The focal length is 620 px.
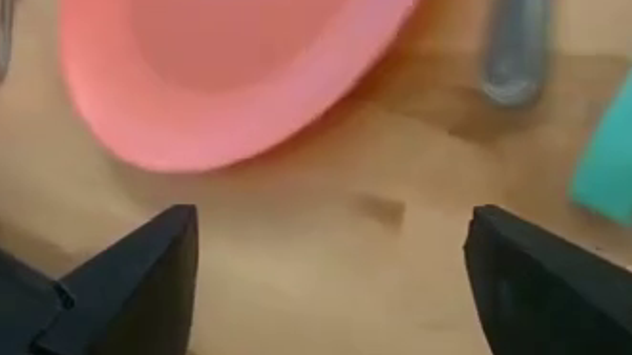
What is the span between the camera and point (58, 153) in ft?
1.153

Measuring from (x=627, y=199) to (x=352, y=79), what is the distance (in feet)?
0.314

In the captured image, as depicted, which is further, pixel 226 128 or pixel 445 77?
pixel 226 128

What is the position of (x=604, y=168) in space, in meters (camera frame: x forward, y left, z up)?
(0.176, -0.080, 0.003)

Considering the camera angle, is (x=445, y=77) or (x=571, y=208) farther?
(x=445, y=77)

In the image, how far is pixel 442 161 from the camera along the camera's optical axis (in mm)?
216

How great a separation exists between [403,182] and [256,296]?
0.078 metres

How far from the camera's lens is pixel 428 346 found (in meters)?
0.209

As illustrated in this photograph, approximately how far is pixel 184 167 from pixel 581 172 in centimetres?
15.8

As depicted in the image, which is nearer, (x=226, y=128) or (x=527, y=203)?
(x=527, y=203)

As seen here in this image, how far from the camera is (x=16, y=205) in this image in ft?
1.212

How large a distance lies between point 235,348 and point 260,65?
0.392 feet

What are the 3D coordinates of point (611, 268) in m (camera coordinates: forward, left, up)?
(0.084, -0.039, -0.012)

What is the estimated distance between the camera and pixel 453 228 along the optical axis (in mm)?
210

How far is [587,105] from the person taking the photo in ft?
0.630

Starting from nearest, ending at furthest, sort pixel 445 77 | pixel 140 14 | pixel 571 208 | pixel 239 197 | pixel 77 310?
pixel 77 310 → pixel 571 208 → pixel 445 77 → pixel 239 197 → pixel 140 14

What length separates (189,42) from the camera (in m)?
0.302

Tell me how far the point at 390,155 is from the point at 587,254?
14.1 cm

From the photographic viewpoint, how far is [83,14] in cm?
34.7

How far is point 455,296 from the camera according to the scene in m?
0.207

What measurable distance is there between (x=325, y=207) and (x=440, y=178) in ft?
0.156

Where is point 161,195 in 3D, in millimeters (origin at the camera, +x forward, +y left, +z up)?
(296, 74, -8)

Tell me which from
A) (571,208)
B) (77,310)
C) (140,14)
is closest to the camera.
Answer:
(77,310)
